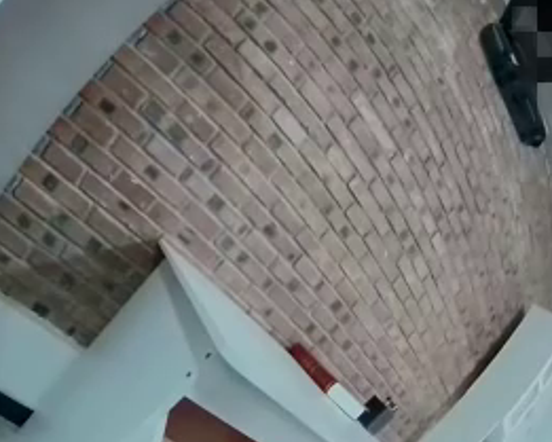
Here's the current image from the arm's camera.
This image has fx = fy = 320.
* **pixel (250, 267) camera distance (mm):** 955
* **depth of pixel (356, 108) (mm):** 1045
* **3D distance between pixel (356, 108) and pixel (149, 43) (mm):** 618
* **point-to-point distance pixel (295, 343)–pixel (276, 195) (mm):** 509
* **spatial distance pixel (250, 267) to pixel (398, 66) (mm):** 824
* **pixel (276, 195) depth value (mm):** 960
